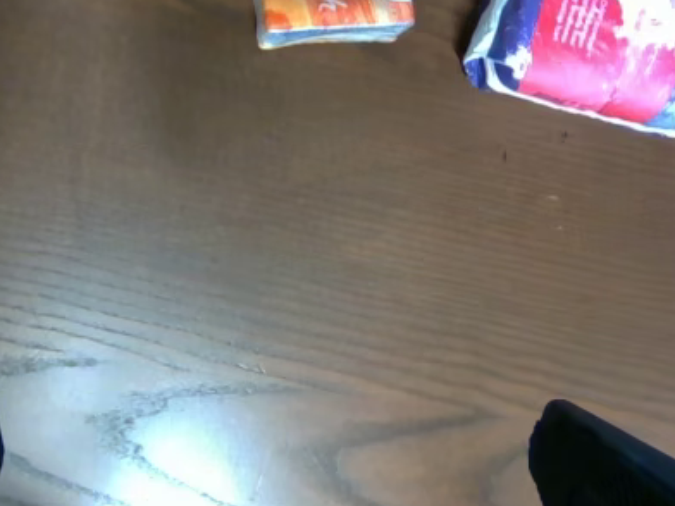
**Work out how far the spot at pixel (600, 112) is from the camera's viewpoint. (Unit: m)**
Approximately 0.297 metres.

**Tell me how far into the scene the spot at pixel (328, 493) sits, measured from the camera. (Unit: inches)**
Approximately 12.4 inches.

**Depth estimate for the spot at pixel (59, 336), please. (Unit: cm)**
Approximately 26.3 centimetres.

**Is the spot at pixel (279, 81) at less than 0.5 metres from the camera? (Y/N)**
Y.

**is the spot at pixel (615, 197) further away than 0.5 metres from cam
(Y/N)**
N.

